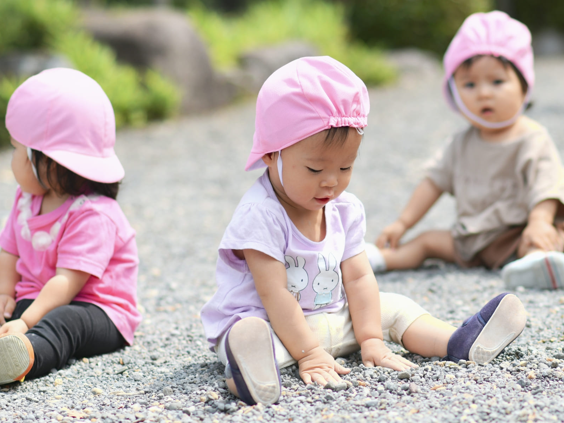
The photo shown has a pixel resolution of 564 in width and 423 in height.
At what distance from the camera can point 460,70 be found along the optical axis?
3740 millimetres

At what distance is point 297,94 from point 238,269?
677mm

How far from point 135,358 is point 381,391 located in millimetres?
1143

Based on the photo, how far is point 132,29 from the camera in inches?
368

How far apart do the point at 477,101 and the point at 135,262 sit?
6.87 feet

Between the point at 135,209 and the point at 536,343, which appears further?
the point at 135,209

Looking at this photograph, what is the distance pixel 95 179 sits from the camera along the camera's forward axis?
8.65 ft

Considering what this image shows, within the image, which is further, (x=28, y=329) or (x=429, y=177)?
(x=429, y=177)

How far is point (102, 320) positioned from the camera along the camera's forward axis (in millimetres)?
2697

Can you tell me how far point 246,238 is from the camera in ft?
7.32

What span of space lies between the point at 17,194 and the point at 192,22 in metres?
8.78

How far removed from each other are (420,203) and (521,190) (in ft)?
1.93

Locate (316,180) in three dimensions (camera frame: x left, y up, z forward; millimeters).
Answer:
(-114, 104, 2170)

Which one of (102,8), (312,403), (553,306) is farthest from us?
(102,8)

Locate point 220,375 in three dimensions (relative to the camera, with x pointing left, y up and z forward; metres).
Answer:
(0.23, -0.60, 2.38)

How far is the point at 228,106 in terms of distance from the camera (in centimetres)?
1027

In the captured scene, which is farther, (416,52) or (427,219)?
(416,52)

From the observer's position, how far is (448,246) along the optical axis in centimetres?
400

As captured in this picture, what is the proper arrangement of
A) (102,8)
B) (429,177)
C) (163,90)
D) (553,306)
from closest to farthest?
(553,306), (429,177), (163,90), (102,8)

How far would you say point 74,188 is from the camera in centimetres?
271

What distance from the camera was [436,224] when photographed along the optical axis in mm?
5152

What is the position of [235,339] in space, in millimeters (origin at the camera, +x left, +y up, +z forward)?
(143, -392, 1992)

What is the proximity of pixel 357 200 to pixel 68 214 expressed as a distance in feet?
3.90
